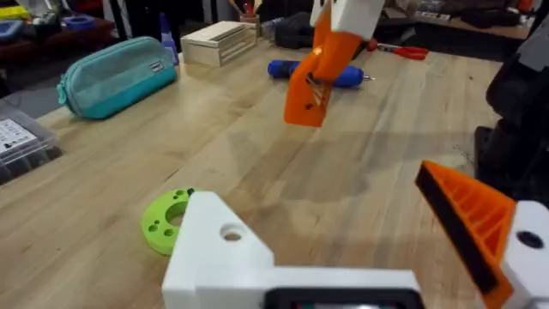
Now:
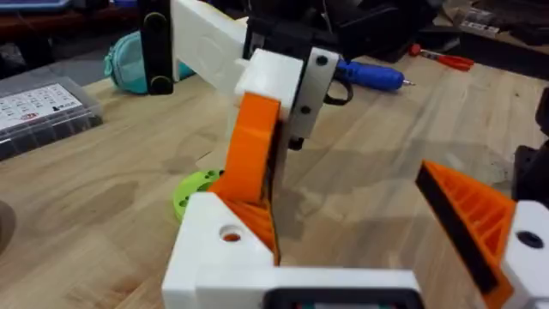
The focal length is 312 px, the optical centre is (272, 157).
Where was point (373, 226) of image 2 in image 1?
[347, 224]
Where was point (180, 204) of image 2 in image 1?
[150, 230]
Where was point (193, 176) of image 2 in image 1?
[161, 198]
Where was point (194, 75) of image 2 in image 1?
[153, 93]
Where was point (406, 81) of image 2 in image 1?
[365, 76]
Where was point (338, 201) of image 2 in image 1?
[311, 204]
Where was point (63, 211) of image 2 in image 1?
[25, 254]
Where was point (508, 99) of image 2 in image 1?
[463, 83]
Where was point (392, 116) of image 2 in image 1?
[356, 112]
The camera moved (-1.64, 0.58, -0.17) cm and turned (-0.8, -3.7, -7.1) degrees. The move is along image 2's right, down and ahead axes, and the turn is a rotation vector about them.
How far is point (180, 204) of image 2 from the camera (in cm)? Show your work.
Same point in image 1: (150, 230)
Lens distortion: small
Corrected for the turn = (150, 230) rotated by (0.8, 3.7, 7.1) degrees = (165, 210)
Shift in x = 165 - 180 = -15 px
Pixels from centre = 165 - 272 = -107 px
Depth = (focal length * move right - pixels from centre * move ahead) / shift = (312 * (-1.64) - (-107) * (-0.17)) / (-15) = (-511.68 - 18.19) / (-15) = -529.87 / (-15) = 35.3 cm
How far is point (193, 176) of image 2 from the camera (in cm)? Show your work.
Same point in image 1: (161, 198)
Lens distortion: small
Corrected for the turn = (161, 198) rotated by (0.8, 3.7, 7.1) degrees = (179, 180)
Shift in x = 179 - 193 = -14 px
Pixels from centre = 179 - 272 = -93 px
Depth = (focal length * move right - pixels from centre * move ahead) / shift = (312 * (-1.64) - (-93) * (-0.17)) / (-14) = (-511.68 - 15.81) / (-14) = -527.49 / (-14) = 37.7 cm
